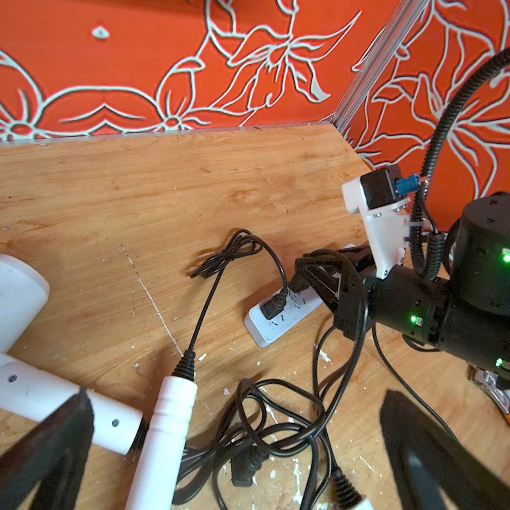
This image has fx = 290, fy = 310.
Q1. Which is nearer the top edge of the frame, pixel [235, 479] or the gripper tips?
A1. the gripper tips

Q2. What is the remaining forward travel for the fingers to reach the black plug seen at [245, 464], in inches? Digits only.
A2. 3.6

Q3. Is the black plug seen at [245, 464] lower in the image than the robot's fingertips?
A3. yes

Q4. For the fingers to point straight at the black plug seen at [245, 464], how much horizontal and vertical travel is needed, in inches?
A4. 0.4 right, 8.0 down

